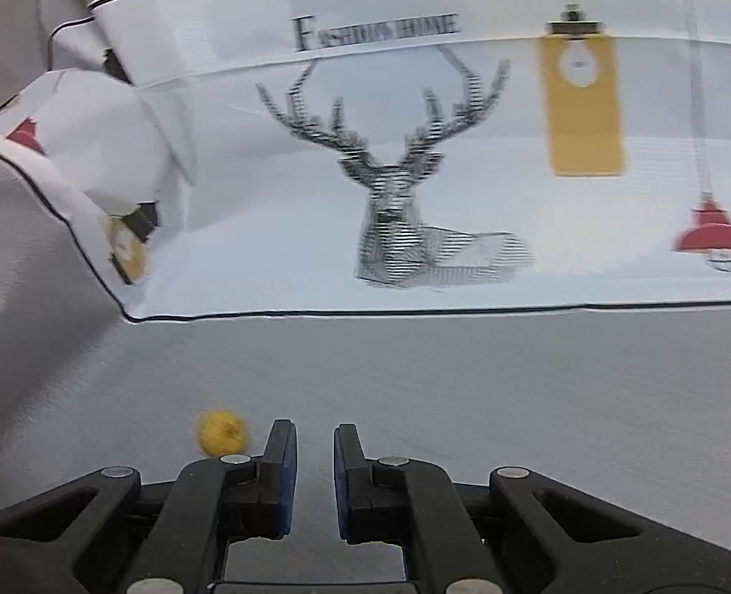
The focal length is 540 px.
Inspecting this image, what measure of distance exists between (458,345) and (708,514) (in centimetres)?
17.8

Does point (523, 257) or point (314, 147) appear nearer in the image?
point (523, 257)

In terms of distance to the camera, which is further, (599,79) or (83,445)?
(599,79)

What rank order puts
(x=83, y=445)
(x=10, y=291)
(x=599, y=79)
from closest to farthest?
(x=10, y=291) < (x=83, y=445) < (x=599, y=79)

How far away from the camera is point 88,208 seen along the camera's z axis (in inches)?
13.69

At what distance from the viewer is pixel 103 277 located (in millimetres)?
370

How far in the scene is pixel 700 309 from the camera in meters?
0.307

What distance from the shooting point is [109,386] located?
13.37 inches

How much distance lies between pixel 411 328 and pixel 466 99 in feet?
0.622

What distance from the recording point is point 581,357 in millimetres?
300

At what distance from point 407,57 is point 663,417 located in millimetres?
314

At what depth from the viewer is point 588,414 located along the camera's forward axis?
26.9cm

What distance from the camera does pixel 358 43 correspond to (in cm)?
39.6

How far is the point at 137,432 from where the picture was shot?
306 mm

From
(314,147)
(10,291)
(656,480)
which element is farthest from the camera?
(314,147)

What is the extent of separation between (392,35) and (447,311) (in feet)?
0.723

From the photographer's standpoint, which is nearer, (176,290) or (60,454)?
(60,454)

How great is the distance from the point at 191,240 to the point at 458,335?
25.0cm

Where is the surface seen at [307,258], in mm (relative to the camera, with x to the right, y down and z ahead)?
(-44, -30, 414)

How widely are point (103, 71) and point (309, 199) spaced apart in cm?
22.2

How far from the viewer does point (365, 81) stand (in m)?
0.408

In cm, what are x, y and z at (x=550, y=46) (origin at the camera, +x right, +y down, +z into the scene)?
(14.6, -19.1, 36.9)

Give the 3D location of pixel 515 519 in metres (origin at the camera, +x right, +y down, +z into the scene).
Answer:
(0.025, 0.035, 0.079)
